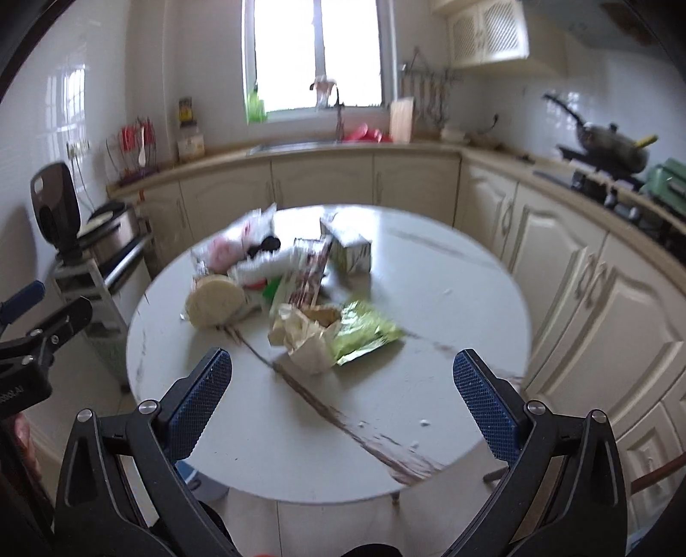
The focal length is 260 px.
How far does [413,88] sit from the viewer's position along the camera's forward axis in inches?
52.04

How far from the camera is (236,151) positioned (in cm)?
133.9

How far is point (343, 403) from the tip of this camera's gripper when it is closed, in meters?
0.097

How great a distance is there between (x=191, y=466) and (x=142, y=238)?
42.97 inches

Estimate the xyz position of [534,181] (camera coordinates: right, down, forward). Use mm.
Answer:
(616, -306, 637)

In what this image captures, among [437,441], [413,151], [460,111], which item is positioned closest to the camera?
[437,441]

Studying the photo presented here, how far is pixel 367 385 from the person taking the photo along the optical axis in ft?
0.703

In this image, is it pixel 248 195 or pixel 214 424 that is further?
pixel 248 195

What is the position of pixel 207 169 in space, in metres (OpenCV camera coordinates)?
(-0.576, -0.469, 0.975)

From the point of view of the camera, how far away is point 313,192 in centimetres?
110.3

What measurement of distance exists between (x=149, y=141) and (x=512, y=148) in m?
2.145

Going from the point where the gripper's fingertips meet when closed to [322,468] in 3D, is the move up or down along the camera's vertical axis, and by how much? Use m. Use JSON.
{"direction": "down", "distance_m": 0.099}

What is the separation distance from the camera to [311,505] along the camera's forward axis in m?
0.132

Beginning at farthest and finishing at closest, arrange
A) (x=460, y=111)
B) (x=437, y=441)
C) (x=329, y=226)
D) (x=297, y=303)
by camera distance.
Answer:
(x=460, y=111), (x=329, y=226), (x=297, y=303), (x=437, y=441)

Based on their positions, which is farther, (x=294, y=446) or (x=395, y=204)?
(x=395, y=204)

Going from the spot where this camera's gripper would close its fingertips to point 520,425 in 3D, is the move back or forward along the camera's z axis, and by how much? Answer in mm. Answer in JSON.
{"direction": "back", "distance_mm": 72}

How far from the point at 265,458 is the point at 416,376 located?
0.144m

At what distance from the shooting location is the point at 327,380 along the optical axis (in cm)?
22.1

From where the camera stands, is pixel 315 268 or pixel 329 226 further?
pixel 329 226

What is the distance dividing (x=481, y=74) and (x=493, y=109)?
10.50 inches

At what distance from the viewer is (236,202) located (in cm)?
108.2

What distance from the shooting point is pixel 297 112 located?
1.406 meters

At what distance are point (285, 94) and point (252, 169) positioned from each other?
2.502 feet

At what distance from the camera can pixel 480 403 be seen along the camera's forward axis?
0.081m

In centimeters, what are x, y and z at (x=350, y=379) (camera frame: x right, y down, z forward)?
(0.9, 8.9, 22.1)

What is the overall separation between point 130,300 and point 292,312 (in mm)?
962

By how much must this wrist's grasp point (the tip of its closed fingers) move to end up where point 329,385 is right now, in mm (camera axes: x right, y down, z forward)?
(-11, 56, 88)
